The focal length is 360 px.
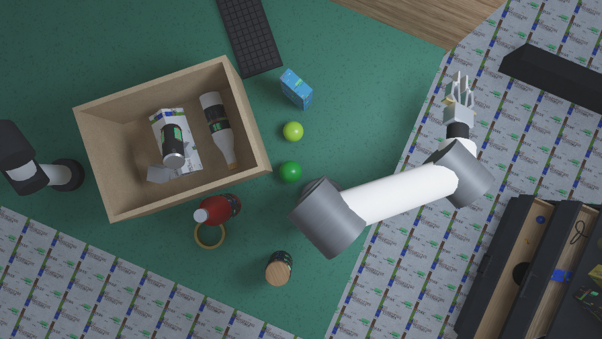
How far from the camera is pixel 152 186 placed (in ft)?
3.632

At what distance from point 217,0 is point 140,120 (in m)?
0.435

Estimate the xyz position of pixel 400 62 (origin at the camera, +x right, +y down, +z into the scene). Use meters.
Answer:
(0.303, -0.325, 1.111)

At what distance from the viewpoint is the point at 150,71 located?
111.9 centimetres

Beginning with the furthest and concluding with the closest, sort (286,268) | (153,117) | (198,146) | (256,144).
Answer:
(198,146) → (153,117) → (286,268) → (256,144)

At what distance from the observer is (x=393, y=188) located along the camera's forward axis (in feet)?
2.411

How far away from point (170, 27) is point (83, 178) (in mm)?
531

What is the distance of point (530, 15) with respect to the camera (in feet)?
6.723

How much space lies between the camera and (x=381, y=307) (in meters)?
2.018

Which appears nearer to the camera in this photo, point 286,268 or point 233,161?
point 286,268

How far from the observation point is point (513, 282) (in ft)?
5.751

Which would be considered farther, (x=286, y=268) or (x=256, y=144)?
(x=286, y=268)

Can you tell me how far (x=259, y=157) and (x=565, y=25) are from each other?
2114mm

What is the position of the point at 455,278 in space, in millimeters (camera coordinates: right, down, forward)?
(855, 601, 2017)

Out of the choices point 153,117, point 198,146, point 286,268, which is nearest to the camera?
point 286,268

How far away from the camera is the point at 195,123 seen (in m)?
1.110

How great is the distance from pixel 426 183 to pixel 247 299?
0.653 m

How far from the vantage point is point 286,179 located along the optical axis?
1052 millimetres

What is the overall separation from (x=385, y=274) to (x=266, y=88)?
1.359 metres

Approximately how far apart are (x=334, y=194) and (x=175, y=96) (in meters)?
0.591

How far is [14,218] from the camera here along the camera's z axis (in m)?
2.051

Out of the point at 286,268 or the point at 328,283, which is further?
the point at 328,283

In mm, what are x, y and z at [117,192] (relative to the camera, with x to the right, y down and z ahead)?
(-476, 58, 943)
